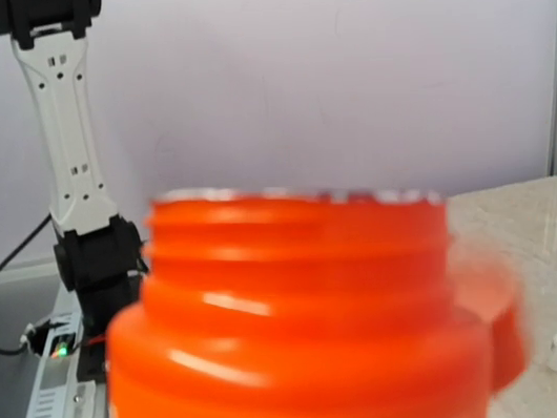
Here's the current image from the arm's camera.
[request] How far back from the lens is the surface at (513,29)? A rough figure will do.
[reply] 819 millimetres
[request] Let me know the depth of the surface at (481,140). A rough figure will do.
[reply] 884 millimetres
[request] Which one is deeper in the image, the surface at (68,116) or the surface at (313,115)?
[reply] the surface at (313,115)
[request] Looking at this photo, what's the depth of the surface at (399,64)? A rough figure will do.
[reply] 798 millimetres
